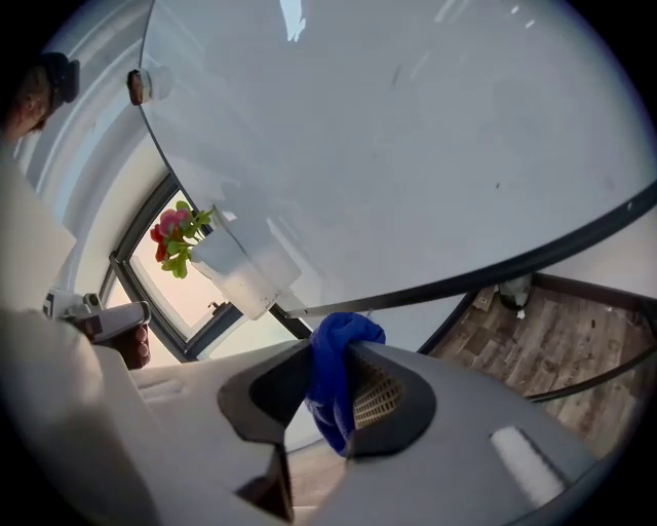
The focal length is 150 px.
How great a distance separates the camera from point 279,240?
0.619ft

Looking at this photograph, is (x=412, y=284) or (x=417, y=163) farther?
(x=412, y=284)

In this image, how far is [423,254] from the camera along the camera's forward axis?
4.27 inches

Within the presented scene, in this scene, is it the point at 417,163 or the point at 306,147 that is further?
the point at 306,147

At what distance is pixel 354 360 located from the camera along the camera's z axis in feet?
0.288

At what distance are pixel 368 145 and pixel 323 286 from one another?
0.519 ft

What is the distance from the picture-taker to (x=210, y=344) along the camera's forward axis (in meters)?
0.816

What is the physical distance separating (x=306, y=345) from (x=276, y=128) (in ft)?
0.557

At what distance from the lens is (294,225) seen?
160 millimetres

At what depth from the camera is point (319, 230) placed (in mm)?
148

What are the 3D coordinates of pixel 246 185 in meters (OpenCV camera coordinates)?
(-0.094, -0.092, 0.159)

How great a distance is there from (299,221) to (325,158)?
6.7cm

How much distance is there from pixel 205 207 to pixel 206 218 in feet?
0.202

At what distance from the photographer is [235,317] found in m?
0.849

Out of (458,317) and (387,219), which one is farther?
(458,317)

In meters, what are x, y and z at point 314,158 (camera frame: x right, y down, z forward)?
(-0.010, -0.081, 0.106)

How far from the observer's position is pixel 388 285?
0.471ft

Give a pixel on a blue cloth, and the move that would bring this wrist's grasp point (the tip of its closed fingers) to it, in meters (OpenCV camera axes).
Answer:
(334,386), offset (0.011, 0.030, -0.017)
